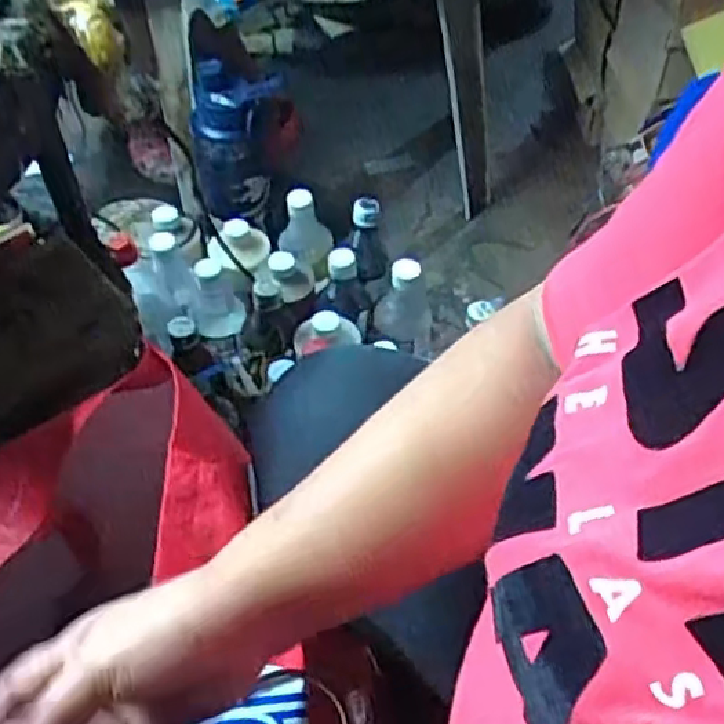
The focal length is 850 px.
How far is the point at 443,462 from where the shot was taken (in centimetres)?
38.1

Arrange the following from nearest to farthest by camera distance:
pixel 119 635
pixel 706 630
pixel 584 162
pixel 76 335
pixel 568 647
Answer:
pixel 706 630, pixel 568 647, pixel 119 635, pixel 76 335, pixel 584 162

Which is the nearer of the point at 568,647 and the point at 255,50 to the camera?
the point at 568,647

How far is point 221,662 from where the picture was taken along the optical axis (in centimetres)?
38.8

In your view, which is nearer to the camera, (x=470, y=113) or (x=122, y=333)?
(x=122, y=333)

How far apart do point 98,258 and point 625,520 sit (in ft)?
2.086

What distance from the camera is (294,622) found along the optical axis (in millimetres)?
391

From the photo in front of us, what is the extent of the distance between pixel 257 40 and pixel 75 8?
111.5 cm

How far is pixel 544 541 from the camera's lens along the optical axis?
8.91 inches

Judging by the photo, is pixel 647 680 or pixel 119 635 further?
pixel 119 635

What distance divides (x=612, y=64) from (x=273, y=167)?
561mm

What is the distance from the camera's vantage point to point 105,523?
70.1cm

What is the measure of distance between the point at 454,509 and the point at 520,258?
3.022 ft

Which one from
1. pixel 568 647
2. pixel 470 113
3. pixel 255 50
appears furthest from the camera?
pixel 255 50

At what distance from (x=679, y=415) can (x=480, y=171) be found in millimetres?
1137

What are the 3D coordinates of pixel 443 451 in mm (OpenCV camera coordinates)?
(37, 41, 379)

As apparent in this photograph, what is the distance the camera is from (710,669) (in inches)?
7.13

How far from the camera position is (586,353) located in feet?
0.856

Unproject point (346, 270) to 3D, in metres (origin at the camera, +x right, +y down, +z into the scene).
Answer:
(-0.016, -0.102, 0.969)

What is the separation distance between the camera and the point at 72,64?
0.590 meters

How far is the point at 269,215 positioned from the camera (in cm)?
112.7

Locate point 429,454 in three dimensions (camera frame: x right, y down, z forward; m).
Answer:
(0.031, 0.042, 0.378)

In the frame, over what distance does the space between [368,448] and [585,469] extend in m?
0.169
